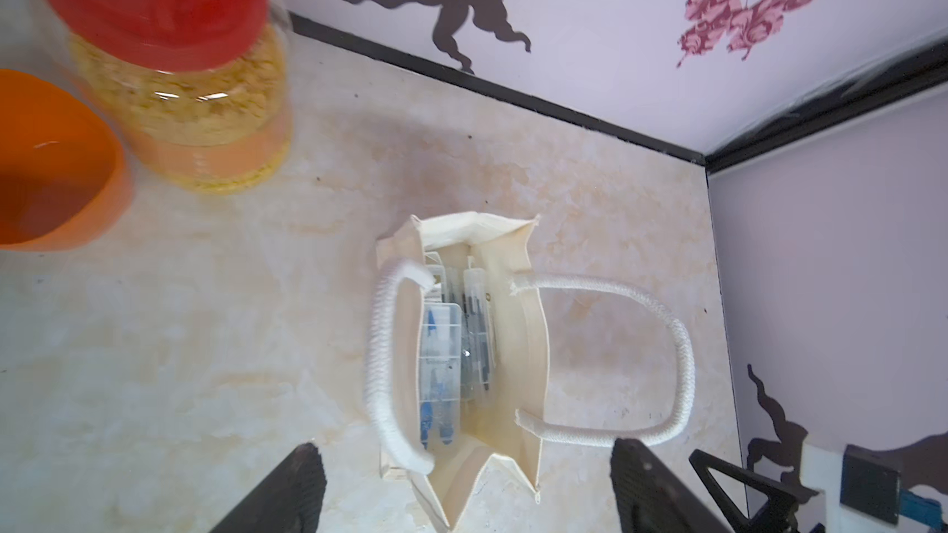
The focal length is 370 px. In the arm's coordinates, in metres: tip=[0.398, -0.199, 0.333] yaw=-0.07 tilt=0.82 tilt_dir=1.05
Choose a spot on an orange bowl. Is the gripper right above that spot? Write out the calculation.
Orange bowl: pixel (28, 179)
Spot straight below the gripper: (384, 422)
Offset right in the image ≈ -0.251 m
Offset up in the image ≈ 0.164 m
Image right, in the arm's axes = (cos(yaw), sin(yaw)) = (cos(-0.07), sin(-0.07)) = (0.998, -0.070)
Image up, in the arm's axes = (-sin(yaw), cos(yaw)) = (0.070, 0.998)
Move = offset right × image right + offset up × image up = -0.251 × (0.998, -0.070) + 0.164 × (0.070, 0.998) = (-0.239, 0.181) m
New position = tip + move = (0.398, -0.199) + (-0.239, 0.181) = (0.159, -0.018) m
Distance to move = √((-0.239)² + 0.181²) = 0.300 m
Lined up (within 0.02 m)? 0.300 ≥ 0.02, so no
